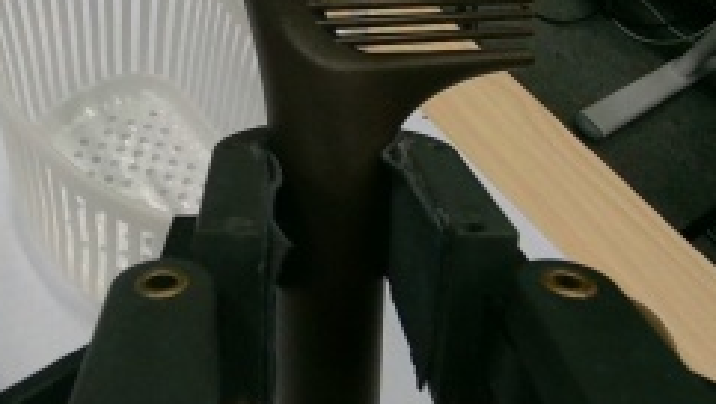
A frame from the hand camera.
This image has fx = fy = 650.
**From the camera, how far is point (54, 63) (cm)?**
Roughly 24.8 centimetres.

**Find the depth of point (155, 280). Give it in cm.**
Roughly 7.0 centimetres.

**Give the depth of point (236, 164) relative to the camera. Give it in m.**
Roughly 0.089 metres.

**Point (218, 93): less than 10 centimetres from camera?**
No.

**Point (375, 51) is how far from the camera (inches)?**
Roughly 3.5 inches.

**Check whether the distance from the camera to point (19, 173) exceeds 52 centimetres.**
No.

